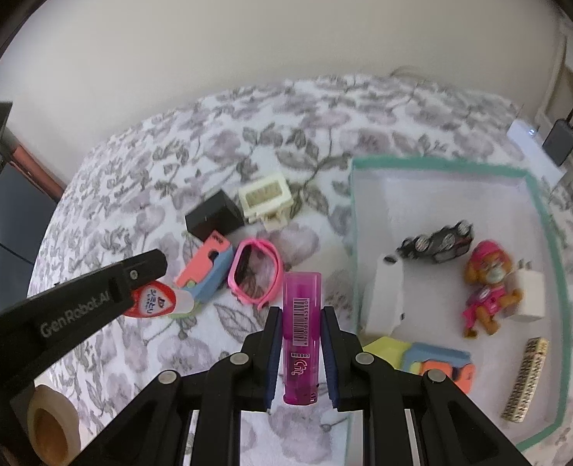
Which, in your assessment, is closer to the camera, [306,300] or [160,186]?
[306,300]

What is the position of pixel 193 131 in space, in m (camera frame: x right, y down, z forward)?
(-0.175, -0.191, 0.394)

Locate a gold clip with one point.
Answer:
(526, 379)

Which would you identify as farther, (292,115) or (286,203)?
(292,115)

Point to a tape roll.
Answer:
[51,427]

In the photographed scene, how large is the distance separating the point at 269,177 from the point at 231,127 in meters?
0.18

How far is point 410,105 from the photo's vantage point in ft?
0.96

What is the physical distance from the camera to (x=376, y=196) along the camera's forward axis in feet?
0.76

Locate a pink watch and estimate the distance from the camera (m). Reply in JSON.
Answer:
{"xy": [256, 274], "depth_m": 0.228}

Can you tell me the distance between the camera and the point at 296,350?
113 millimetres

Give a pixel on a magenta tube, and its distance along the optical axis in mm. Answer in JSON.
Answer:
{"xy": [301, 327], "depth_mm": 114}

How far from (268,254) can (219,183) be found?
5.36 inches

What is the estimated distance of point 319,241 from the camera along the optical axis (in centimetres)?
22.7

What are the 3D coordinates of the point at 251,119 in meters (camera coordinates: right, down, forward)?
(-0.058, -0.186, 0.357)

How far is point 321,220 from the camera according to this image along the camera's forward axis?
23.7 cm

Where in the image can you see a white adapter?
(532, 294)

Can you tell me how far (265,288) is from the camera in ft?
0.72

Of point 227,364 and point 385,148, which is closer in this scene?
point 227,364

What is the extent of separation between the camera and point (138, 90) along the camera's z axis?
0.47m

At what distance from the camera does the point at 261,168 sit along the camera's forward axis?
0.29 m

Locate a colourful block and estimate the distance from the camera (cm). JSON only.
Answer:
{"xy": [422, 356], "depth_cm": 12.8}

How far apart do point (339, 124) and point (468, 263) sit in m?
0.24

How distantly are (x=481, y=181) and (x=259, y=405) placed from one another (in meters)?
0.30
